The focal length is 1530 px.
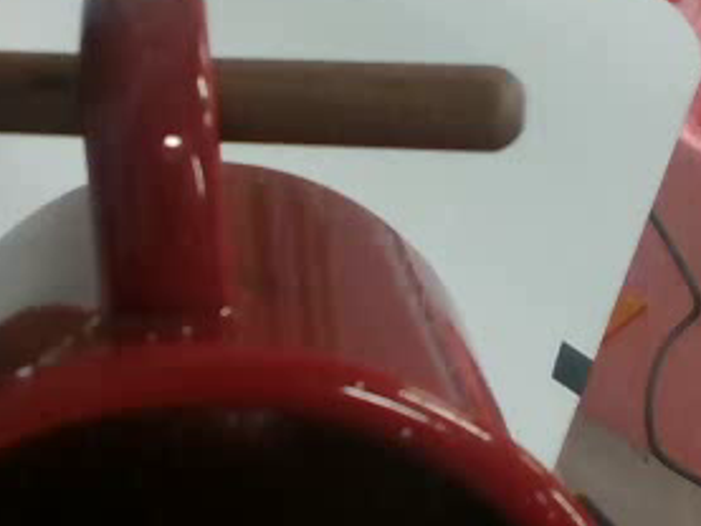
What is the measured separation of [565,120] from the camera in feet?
1.988

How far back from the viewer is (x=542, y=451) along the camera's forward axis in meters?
0.520

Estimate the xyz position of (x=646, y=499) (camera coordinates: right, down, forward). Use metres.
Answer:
(0.250, 0.200, 1.301)

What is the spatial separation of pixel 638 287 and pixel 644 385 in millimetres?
120

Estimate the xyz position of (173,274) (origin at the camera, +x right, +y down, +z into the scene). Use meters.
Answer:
(-0.015, 0.001, 0.126)

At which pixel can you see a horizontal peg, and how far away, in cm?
[368, 104], 15.2 cm

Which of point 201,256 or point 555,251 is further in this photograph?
point 555,251

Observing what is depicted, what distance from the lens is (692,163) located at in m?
1.031

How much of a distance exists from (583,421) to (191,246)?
1205 millimetres

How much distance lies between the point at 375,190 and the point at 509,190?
0.058 m

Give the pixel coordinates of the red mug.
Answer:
(254, 312)

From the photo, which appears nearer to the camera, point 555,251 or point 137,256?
point 137,256

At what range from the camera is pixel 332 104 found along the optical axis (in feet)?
0.496

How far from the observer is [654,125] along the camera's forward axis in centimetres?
62.6

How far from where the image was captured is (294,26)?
0.572 metres

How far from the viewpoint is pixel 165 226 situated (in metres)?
0.125

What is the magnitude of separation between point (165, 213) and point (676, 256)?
3.269ft

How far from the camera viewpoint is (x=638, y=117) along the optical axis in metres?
0.625
